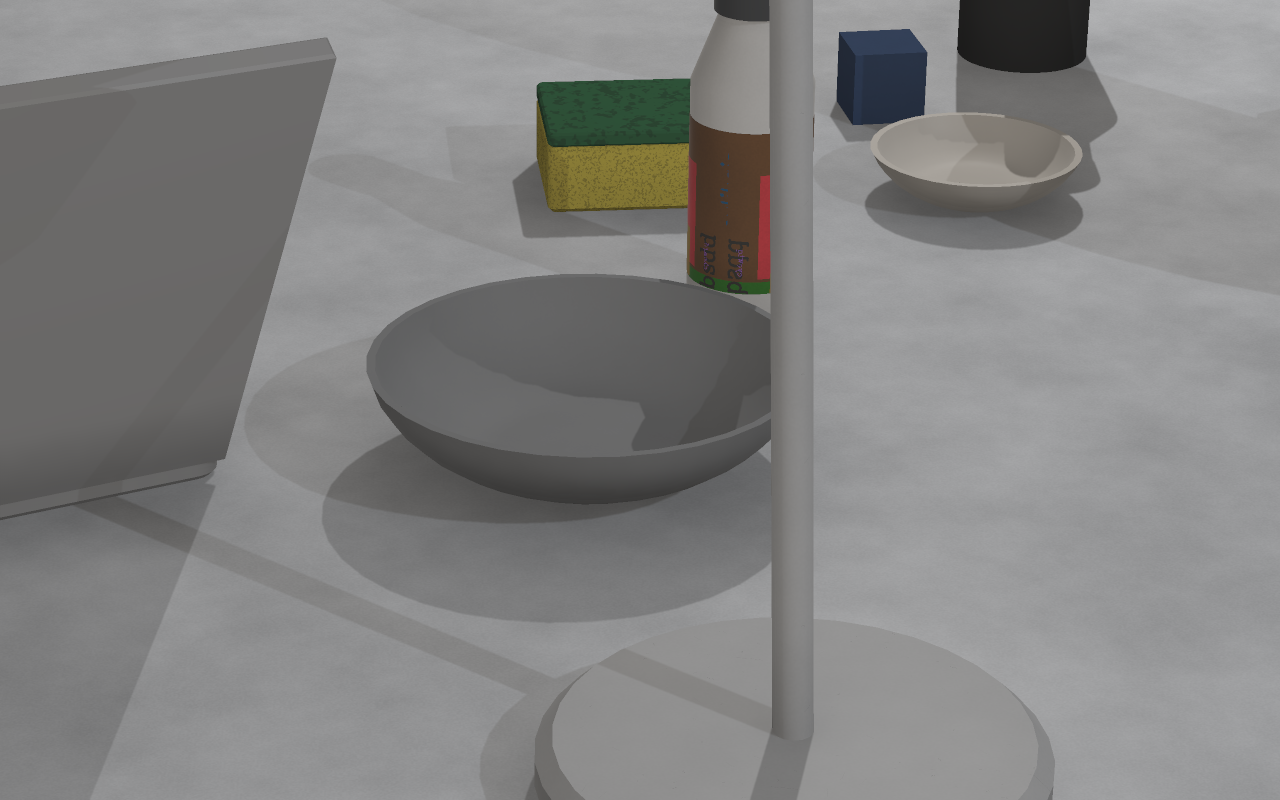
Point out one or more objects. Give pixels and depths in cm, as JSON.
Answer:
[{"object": "cube", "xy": [881, 76], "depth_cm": 141.2}]

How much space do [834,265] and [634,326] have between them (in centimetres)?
13.8

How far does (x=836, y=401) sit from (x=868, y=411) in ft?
0.045

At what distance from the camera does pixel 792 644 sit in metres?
0.906

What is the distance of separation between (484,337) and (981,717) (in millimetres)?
298

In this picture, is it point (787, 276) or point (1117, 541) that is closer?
point (787, 276)

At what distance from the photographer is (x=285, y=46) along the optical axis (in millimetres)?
929

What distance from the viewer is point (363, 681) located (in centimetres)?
97.5

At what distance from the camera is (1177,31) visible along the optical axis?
5.057ft

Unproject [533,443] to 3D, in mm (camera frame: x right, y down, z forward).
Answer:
(-37, 15, 1116)

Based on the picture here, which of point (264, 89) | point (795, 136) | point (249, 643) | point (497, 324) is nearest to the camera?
point (795, 136)

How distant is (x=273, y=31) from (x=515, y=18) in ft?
0.379

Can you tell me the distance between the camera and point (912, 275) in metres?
1.266

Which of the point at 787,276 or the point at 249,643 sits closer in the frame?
the point at 787,276

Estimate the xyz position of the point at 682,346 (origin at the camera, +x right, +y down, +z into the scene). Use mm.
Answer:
(15, -19, 1157)

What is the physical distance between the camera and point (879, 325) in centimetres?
122.2

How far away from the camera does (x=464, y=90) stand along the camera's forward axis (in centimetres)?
145.5

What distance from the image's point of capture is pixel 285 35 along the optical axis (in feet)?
4.991
